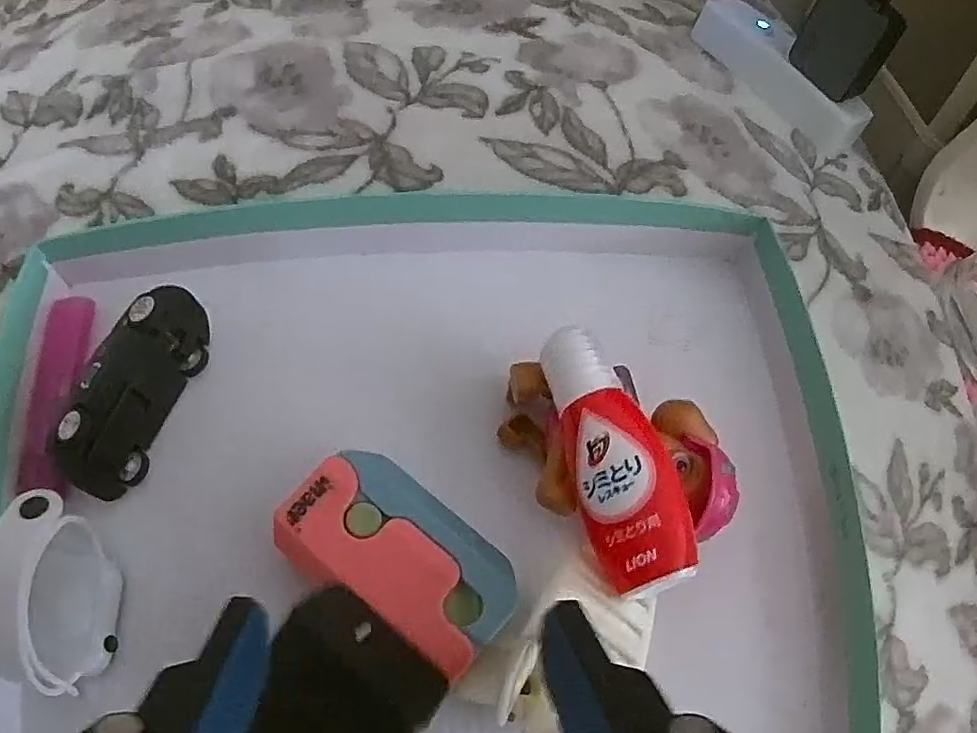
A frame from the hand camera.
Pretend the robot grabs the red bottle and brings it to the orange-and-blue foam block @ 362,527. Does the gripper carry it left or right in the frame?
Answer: Left
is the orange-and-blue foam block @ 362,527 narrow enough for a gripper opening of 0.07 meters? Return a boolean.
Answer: True
